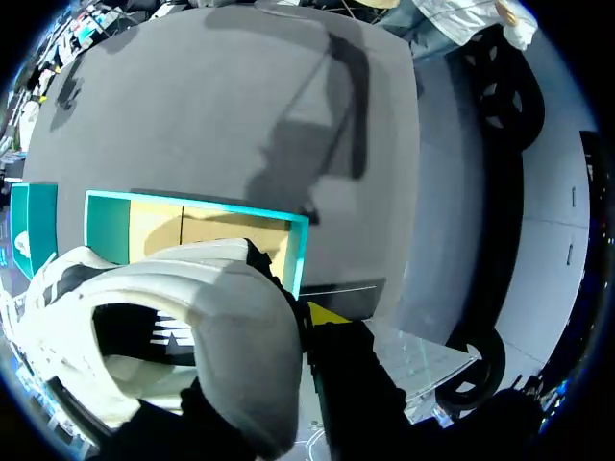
camera-to-box seen at [192, 226] distance (m) = 0.351
the surface at [347, 157] depth from viewpoint (m) = 0.382
3D distance between the surface at [347, 157] and the box seen at [192, 226] (m) = 0.331
the surface at [440, 254] distance from lens (m) = 1.143
the surface at [284, 169] ↔ the surface at [382, 306] distance (m) = 0.378
nearer the camera, the surface at [382, 306] or the surface at [284, 169] = surface at [284, 169]
